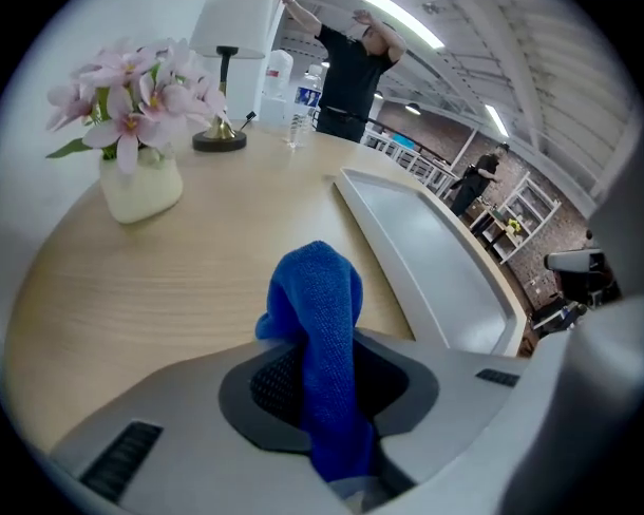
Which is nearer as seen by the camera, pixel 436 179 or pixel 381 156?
pixel 381 156

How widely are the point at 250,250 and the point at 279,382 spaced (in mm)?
112

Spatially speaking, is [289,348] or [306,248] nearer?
[289,348]

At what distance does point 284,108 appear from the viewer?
117.4 centimetres

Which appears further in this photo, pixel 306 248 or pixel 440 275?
pixel 440 275

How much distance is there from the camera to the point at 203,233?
0.136 metres

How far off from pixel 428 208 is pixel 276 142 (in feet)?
1.453

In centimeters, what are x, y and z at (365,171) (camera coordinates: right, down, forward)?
(12.5, -24.4, 40.8)

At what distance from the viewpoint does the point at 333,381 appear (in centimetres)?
7.5

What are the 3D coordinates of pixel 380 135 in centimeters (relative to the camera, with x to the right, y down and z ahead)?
(104.5, -216.1, 229.7)

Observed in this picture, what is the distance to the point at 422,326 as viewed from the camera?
0.121m

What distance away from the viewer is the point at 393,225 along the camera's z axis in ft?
0.754

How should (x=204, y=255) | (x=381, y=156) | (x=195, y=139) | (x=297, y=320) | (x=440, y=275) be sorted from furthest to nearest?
(x=381, y=156)
(x=195, y=139)
(x=440, y=275)
(x=204, y=255)
(x=297, y=320)

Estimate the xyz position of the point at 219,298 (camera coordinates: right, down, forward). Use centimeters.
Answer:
(-7.8, 3.1, 10.7)

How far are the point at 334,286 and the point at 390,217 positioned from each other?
0.653 ft

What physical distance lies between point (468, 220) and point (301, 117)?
448.9cm

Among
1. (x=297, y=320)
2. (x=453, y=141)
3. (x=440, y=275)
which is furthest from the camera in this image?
(x=453, y=141)

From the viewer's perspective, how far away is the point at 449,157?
3.581 metres

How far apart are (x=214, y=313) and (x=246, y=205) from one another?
13.4 cm

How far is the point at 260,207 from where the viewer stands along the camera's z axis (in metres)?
0.185

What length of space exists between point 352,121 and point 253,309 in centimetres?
108.3

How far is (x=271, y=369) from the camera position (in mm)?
64

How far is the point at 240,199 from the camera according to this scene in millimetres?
183
